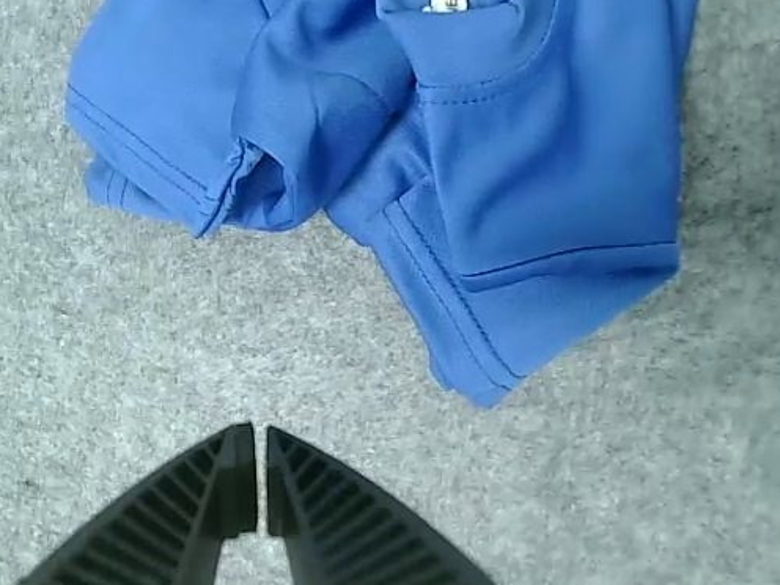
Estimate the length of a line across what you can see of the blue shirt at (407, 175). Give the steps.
Actual span ≈ 21.3 cm
Edges: (87, 175), (681, 175)
Apparent span = 681 - 87 = 594 px
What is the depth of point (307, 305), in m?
0.278
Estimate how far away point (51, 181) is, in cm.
31.5
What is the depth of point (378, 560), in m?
0.092
